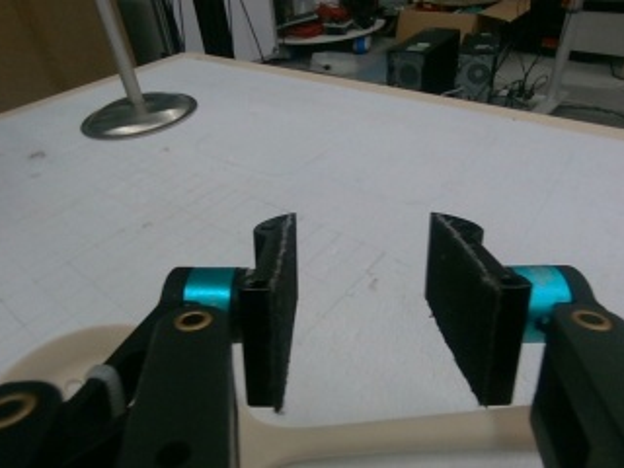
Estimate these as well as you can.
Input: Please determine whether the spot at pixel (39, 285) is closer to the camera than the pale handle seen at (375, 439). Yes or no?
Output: No.
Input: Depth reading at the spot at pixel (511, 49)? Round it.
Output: Close to 2.45 metres.
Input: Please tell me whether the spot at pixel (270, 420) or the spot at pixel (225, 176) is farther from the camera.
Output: My answer is the spot at pixel (225, 176).
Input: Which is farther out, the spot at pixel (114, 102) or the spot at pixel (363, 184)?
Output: The spot at pixel (114, 102), I'd say.
